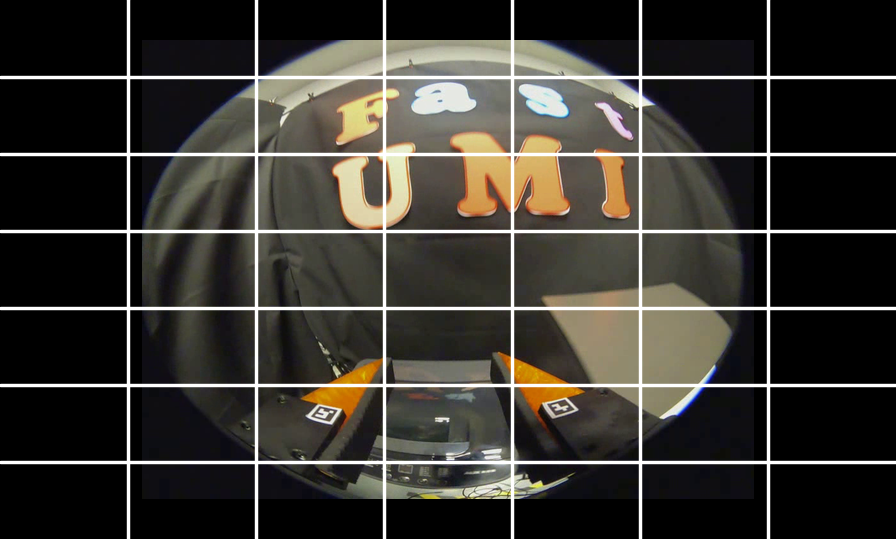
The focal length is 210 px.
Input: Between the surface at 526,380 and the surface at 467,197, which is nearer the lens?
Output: the surface at 526,380
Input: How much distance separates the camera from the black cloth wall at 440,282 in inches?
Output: 23.5 in
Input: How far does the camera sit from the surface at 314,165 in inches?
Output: 21.2 in
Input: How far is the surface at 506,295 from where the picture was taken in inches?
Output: 23.4 in
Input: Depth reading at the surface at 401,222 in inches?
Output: 22.2 in
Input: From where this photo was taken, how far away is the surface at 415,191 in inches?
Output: 21.2 in
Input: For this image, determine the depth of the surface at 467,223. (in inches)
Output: 21.7 in
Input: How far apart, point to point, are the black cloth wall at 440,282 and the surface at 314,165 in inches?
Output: 25.6 in
